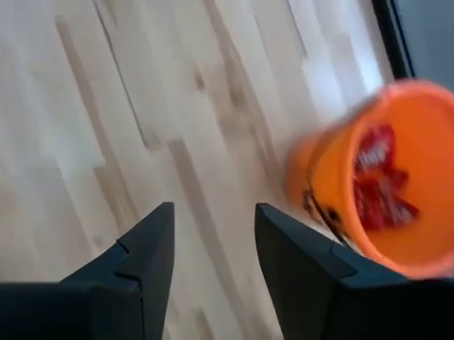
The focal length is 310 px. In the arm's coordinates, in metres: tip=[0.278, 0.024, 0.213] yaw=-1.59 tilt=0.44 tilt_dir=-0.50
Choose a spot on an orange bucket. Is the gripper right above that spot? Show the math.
Orange bucket: pixel (444, 156)
Going straight down, the gripper lands at: (158, 191)
Error right in the picture ≈ 0.275 m
Error up in the picture ≈ 0.036 m
Picture right, in the arm's axes = (cos(yaw), sin(yaw)) = (cos(-1.59), sin(-1.59)) = (-0.019, -1.000)
Picture up, in the arm's axes = (-sin(yaw), cos(yaw)) = (1.000, -0.019)
Move = error right × picture right + error up × picture up = 0.275 × (-0.019, -1.000) + 0.036 × (1.000, -0.019) = (0.031, -0.276) m
Target = tip + move = (0.278, 0.024) + (0.031, -0.276) = (0.309, -0.252) m
Length of the move = √(0.031² + (-0.276)²) = 0.278 m
Lined up (within 0.02 m)? 0.278 ≥ 0.02, so no
